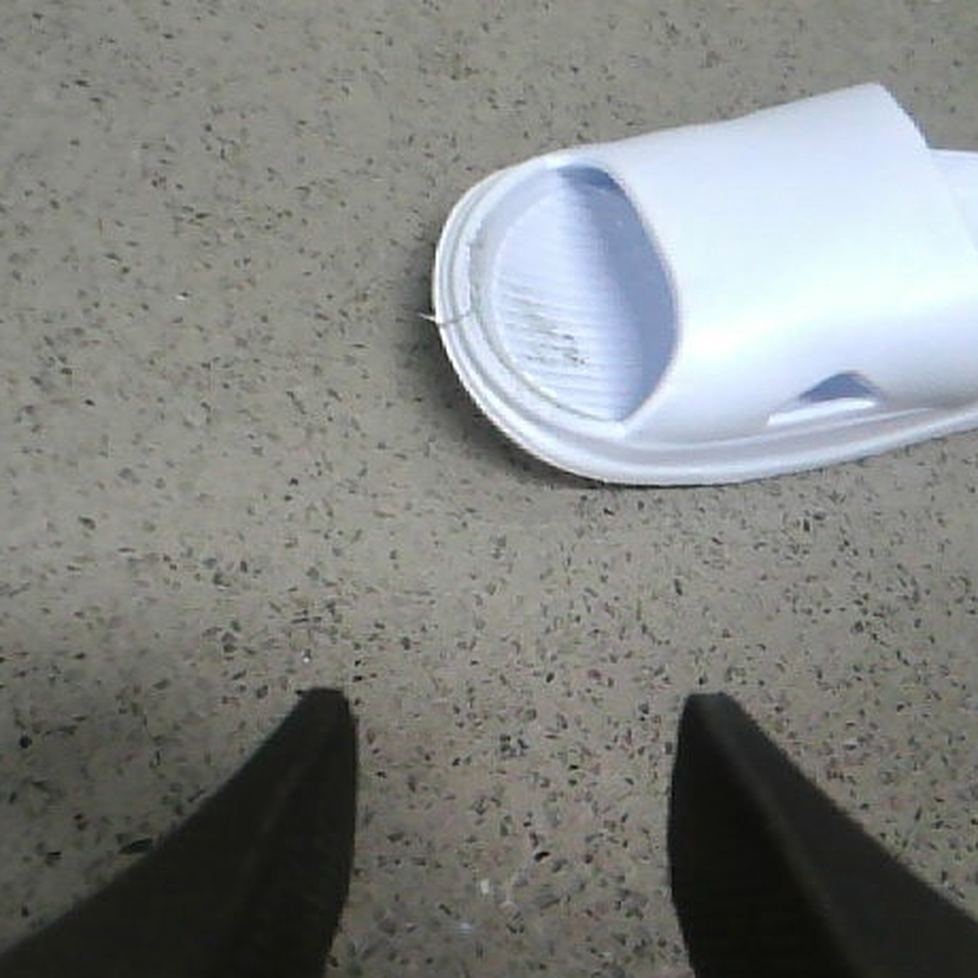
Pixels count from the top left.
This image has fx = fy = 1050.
Measured left/right from the fingertips, the slipper at (789, 288) sits 6 cm to the right.
From the lens, the slipper at (789, 288) is about 23 cm away.
